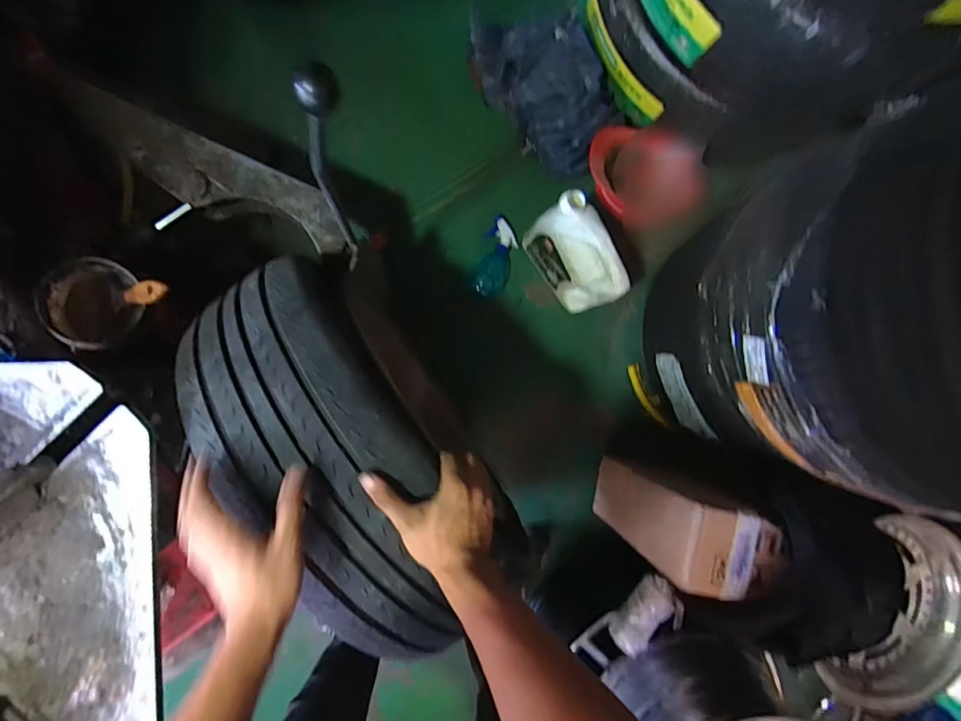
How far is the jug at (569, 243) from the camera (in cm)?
97.4
